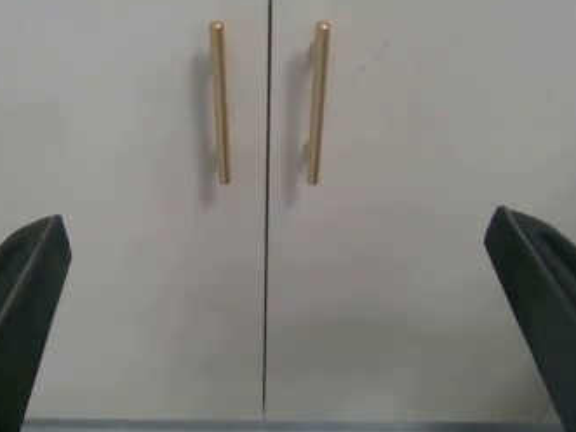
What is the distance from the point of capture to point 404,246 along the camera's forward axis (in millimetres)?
598

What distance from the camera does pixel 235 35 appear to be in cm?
43.6

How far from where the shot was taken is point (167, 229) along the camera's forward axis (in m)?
0.557

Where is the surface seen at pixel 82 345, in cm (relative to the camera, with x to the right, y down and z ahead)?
(-25.2, 15.9, 66.3)

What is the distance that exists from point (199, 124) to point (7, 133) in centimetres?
16.8

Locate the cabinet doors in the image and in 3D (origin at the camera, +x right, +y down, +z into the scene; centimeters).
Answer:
(119,249), at (-17.5, 3.4, 57.0)

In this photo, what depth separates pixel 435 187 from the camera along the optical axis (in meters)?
0.550

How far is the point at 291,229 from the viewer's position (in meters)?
0.570

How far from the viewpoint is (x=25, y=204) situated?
1.716ft

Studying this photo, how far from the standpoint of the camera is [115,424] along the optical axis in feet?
2.868

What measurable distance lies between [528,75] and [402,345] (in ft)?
1.184

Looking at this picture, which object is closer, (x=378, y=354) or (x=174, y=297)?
(x=174, y=297)

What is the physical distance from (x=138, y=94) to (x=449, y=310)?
0.433 meters

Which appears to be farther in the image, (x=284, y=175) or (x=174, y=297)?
(x=174, y=297)

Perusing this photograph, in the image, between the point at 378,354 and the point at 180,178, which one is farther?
the point at 378,354

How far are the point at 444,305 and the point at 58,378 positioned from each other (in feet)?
1.628

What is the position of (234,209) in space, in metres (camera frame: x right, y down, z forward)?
(-0.053, -0.006, 0.549)

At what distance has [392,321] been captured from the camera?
0.677 meters
